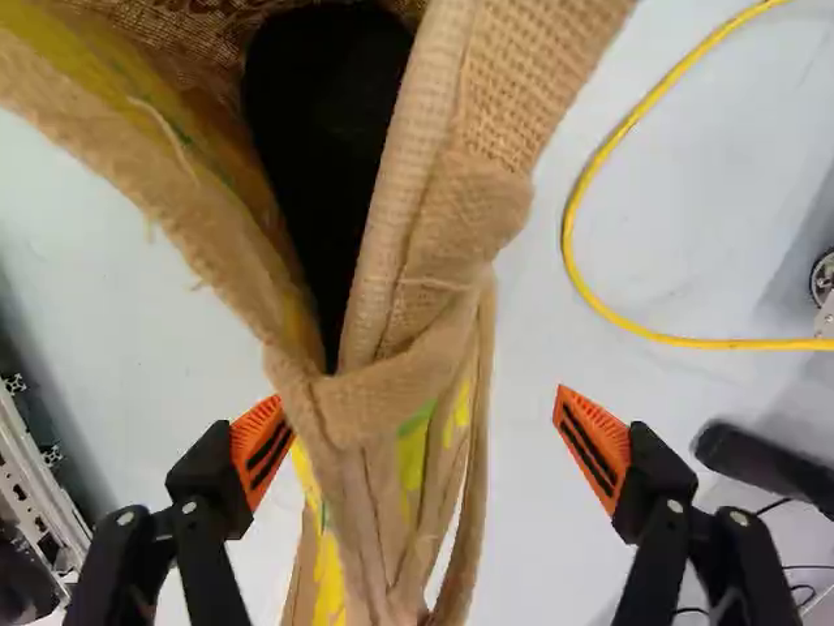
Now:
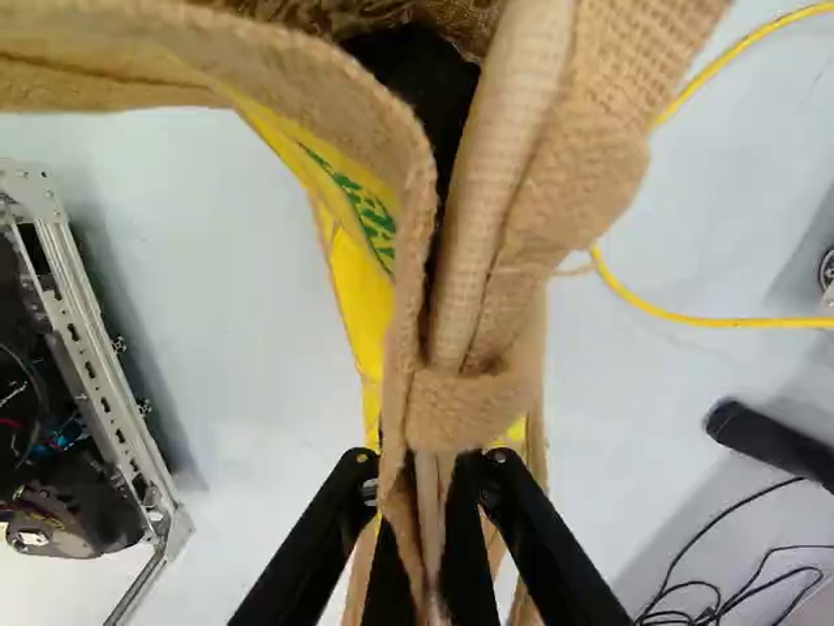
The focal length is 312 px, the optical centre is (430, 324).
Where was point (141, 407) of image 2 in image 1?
[48, 456]
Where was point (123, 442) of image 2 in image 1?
[24, 499]
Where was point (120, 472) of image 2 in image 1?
[22, 534]
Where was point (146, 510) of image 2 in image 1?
[59, 576]
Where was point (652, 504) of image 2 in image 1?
hidden
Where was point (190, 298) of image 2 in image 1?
[98, 325]
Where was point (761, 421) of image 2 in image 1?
[753, 445]
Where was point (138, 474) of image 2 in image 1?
[46, 533]
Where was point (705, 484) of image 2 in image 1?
hidden
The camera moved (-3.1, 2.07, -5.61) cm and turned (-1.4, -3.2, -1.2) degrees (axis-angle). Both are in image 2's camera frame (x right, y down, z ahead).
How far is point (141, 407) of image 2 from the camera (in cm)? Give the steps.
Match in image 1: (48, 456)
Lens distortion: too large to triangulate
Estimated depth ≈ 44.8 cm
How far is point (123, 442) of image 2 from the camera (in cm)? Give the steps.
Match in image 1: (24, 499)
Lens distortion: too large to triangulate
Estimated depth ≈ 41.5 cm
